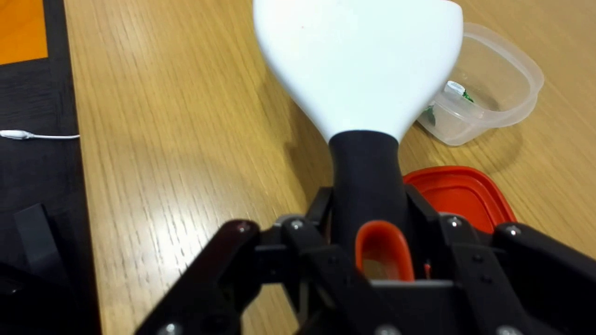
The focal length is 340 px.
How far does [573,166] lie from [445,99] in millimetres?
189

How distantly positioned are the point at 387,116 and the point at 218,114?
22.6cm

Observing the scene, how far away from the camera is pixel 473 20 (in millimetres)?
498

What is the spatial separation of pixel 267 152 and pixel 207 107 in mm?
82

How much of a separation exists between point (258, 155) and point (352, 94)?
17.6cm

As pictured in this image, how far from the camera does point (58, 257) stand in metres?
0.91

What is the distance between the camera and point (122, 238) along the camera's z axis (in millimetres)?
281

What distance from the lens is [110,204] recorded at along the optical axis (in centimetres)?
29.4

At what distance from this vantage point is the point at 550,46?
0.49 m

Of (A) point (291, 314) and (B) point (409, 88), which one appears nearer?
(B) point (409, 88)

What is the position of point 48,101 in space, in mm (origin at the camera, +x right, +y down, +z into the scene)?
(-848, -226, 1150)

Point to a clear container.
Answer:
(493, 79)

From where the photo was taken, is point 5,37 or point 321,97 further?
point 5,37

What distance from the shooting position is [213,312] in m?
0.08

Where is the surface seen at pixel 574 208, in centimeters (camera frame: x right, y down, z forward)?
(28.8, 4.2, 36.0)

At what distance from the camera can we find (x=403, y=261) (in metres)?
0.13

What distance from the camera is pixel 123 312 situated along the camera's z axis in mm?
256
